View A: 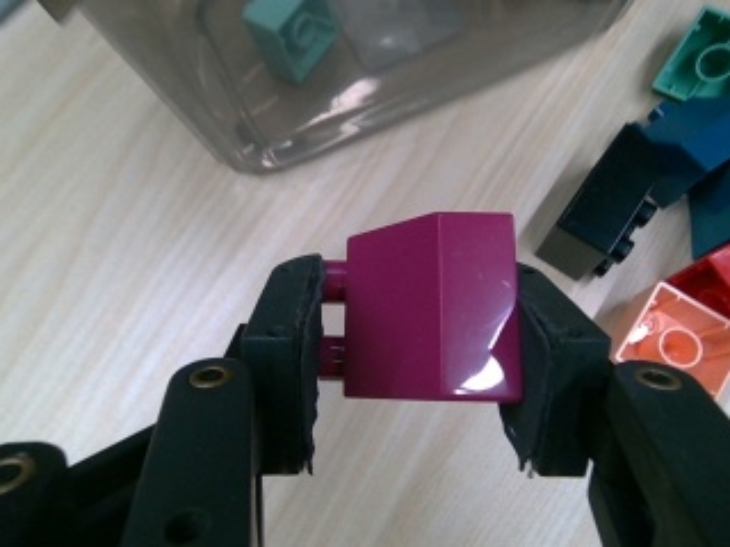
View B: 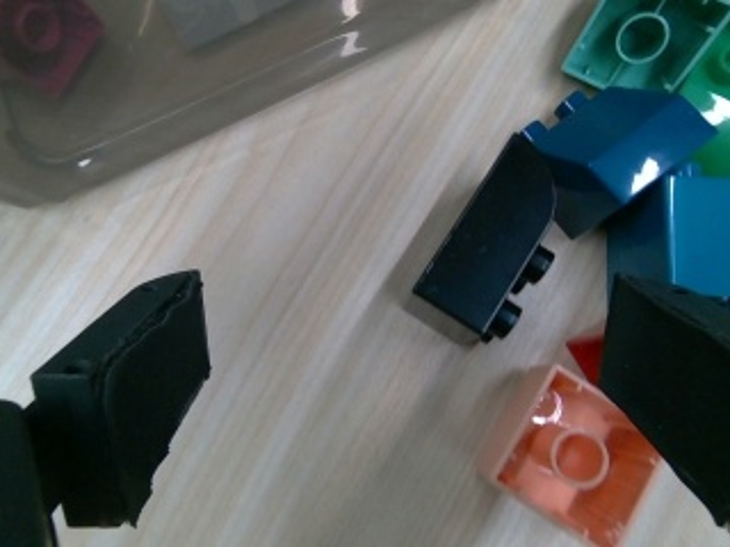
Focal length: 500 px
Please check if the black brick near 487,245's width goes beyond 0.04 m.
No.
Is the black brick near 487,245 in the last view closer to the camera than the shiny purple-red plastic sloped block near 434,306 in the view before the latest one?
No.
